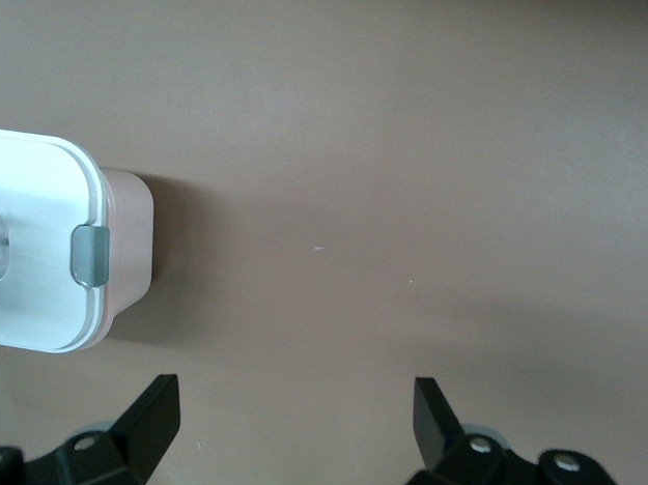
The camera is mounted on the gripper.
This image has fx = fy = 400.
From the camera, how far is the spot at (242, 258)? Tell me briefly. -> Somewhere near 59.4 centimetres.
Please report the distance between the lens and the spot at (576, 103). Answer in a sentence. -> I'd estimate 50.6 centimetres.
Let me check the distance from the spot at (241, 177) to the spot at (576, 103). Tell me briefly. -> About 45.6 centimetres.
